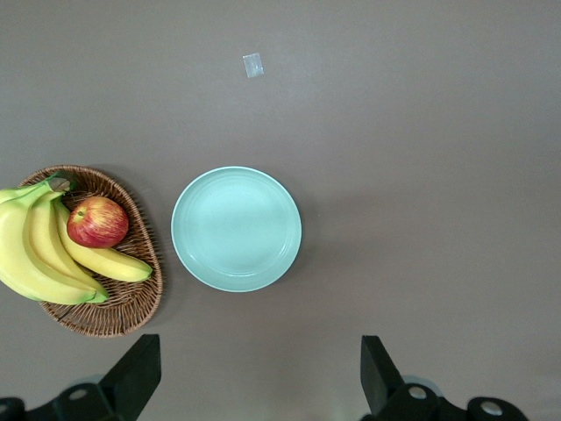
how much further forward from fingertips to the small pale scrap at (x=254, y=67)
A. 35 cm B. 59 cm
A
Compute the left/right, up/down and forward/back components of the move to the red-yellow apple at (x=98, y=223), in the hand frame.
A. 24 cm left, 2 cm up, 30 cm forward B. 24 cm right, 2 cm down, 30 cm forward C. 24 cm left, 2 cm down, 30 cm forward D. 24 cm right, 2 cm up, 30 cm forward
A
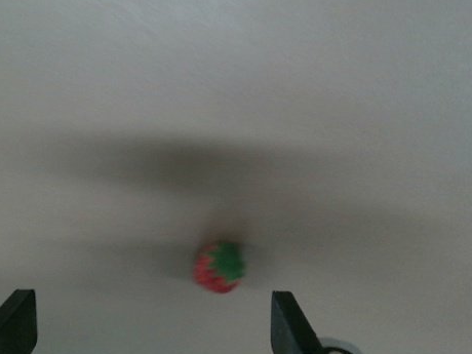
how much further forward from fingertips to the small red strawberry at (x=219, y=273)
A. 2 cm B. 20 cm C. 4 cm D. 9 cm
D
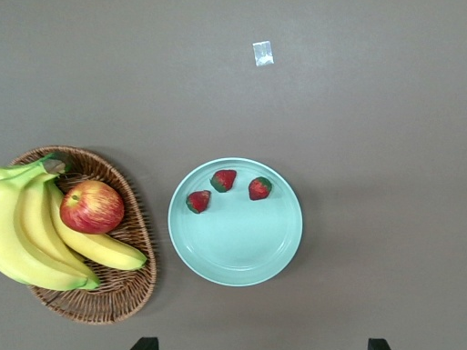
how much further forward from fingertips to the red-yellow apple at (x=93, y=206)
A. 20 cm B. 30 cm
B
